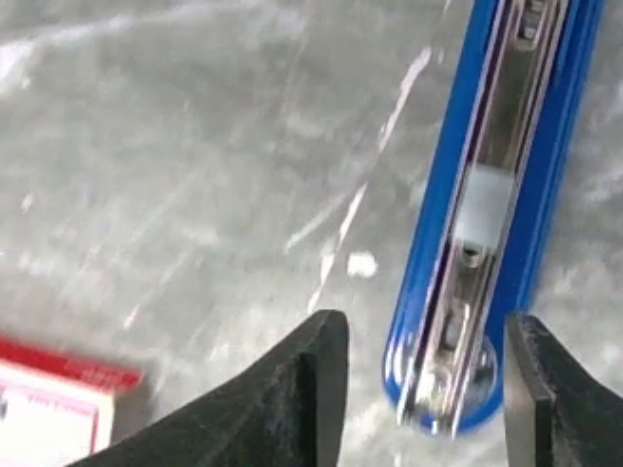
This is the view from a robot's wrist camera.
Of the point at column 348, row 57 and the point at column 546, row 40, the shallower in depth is the point at column 546, row 40.
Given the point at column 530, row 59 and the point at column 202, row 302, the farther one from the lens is the point at column 202, row 302.
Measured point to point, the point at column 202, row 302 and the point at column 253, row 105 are 6.2 centimetres apart.
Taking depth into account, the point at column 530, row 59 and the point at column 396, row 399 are 10.3 centimetres apart.
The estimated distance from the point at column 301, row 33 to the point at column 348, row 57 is 1.5 centimetres.
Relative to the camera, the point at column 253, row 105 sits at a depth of 24.3 centimetres.
